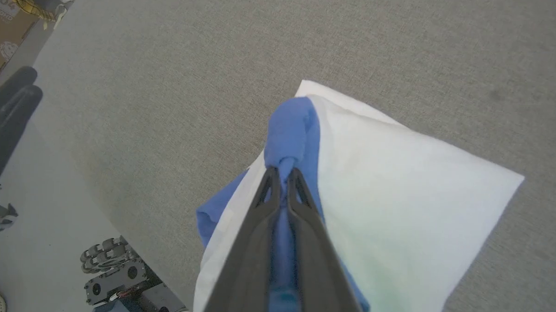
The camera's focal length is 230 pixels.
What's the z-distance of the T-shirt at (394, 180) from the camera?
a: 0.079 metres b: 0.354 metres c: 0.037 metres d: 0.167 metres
d

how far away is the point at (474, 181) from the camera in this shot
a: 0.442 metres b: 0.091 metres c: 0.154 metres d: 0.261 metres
c

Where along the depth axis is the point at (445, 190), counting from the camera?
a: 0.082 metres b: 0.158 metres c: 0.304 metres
b

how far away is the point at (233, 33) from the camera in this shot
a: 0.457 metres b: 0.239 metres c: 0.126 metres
b

